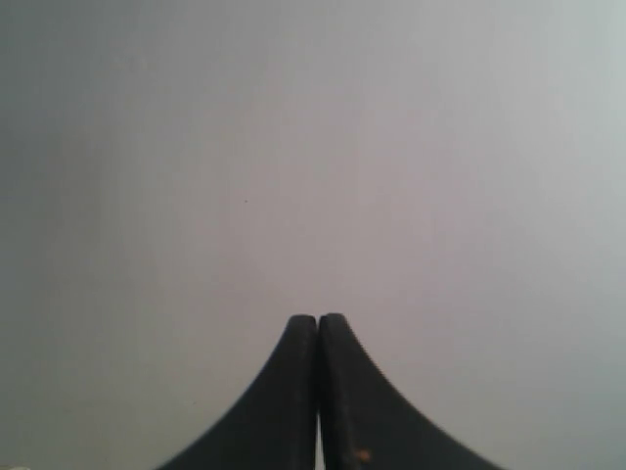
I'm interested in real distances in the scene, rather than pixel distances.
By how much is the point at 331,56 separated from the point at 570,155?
15.22 inches

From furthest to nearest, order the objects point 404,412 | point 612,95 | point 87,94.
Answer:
point 87,94 > point 612,95 > point 404,412

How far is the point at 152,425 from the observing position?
0.841m

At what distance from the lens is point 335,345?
10.1 cm

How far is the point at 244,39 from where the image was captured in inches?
29.13

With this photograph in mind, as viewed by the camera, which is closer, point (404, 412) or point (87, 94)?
point (404, 412)

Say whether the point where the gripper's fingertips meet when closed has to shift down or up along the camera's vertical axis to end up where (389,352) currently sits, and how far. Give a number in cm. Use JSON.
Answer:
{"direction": "down", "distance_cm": 18.5}

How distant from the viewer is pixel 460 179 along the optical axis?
2.423 ft

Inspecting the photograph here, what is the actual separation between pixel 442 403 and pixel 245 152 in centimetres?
51.8

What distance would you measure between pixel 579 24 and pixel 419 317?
49.0 centimetres

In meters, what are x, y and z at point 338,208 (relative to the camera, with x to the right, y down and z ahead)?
(0.043, -0.014, 0.761)

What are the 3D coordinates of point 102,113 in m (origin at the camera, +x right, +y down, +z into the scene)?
(-0.329, -0.163, 0.764)

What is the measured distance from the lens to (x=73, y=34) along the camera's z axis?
751 mm

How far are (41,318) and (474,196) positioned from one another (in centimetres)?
73.9

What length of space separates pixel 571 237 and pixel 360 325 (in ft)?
1.144

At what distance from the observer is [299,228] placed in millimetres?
768

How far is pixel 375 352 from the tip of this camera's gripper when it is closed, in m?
0.697

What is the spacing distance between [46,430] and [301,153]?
0.668 meters

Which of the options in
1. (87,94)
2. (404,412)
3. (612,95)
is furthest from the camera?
(87,94)

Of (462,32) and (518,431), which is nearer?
(462,32)

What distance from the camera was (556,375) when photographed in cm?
77.0

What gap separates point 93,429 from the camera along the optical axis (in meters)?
0.853

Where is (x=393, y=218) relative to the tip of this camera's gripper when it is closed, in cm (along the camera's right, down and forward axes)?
(12.7, -3.1, 63.5)

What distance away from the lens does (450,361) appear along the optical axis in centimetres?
78.1

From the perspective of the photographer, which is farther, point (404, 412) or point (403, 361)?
point (403, 361)

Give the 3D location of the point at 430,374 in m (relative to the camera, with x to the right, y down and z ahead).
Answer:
(0.194, 0.256, 0.787)

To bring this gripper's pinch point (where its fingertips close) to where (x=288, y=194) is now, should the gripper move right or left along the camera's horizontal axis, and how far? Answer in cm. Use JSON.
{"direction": "left", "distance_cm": 3.9}
